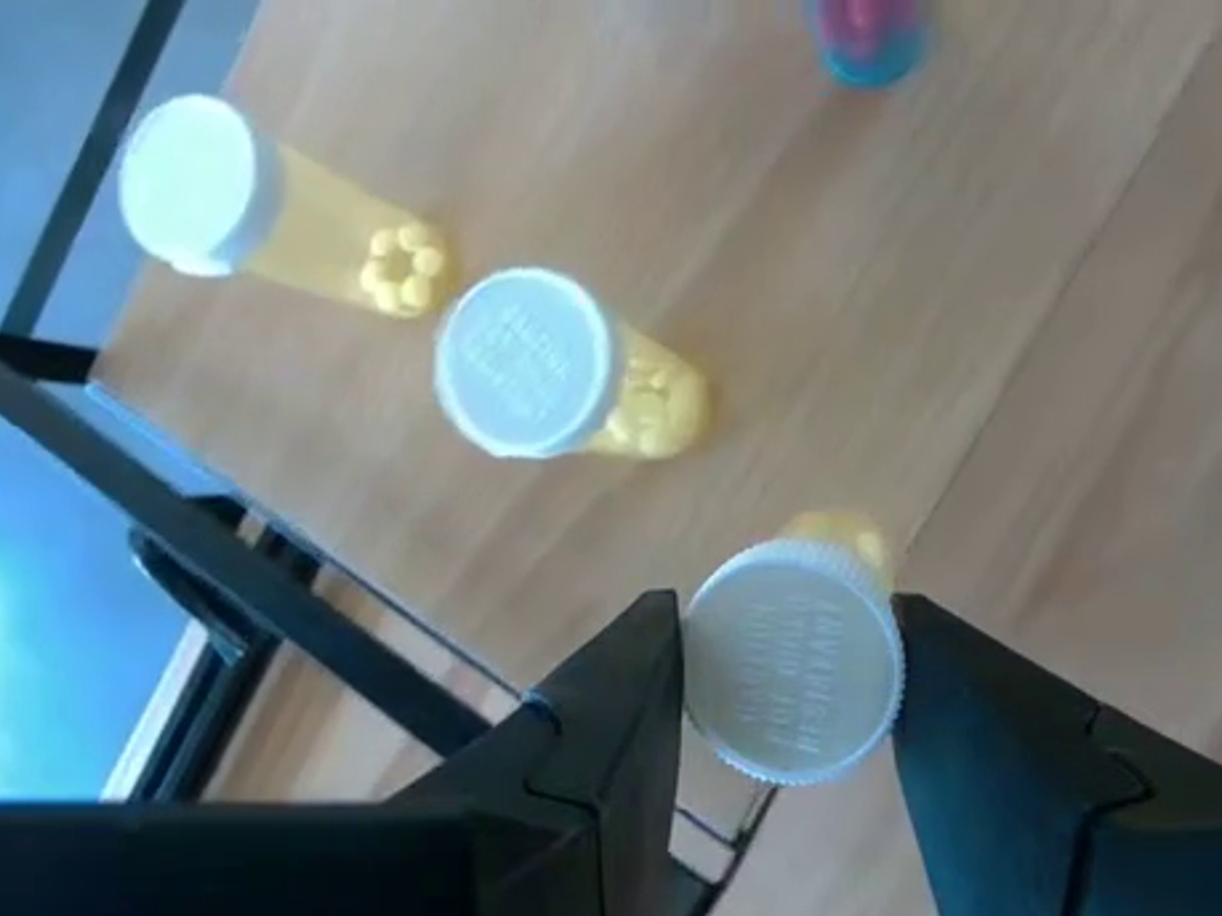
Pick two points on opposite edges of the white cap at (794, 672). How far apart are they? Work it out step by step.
Actual span: about 2.7 cm
Opposite edges: (794, 541), (794, 784)
Span in the image = 784 - 541 = 243 px
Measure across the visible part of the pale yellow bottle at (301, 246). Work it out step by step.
Actual span: about 6.2 cm
Opposite edges: (129, 143), (417, 315)
Span in the image = sqrt((417 - 129)^2 + (315 - 143)^2) = 335 px
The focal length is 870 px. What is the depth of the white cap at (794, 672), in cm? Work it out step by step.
Distance from the camera = focal length * actual span / span in the image = 870 * 2.7 / 243 = 9.7 cm
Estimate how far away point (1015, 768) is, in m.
0.070
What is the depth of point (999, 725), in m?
0.073
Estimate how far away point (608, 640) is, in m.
0.089
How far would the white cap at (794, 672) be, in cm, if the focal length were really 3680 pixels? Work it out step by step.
Distance from the camera = focal length * actual span / span in the image = 3680 * 2.7 / 243 = 40.9 cm
